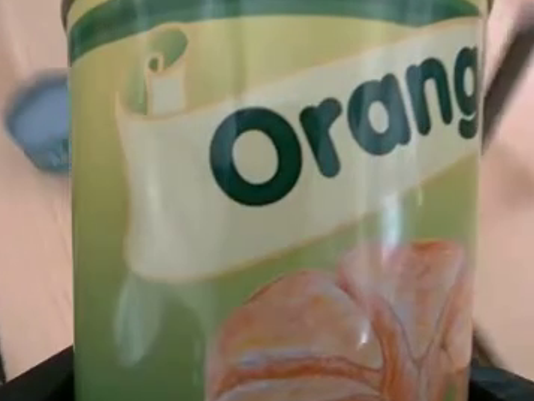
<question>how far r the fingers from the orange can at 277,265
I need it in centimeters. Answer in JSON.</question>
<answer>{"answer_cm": 5.3}</answer>
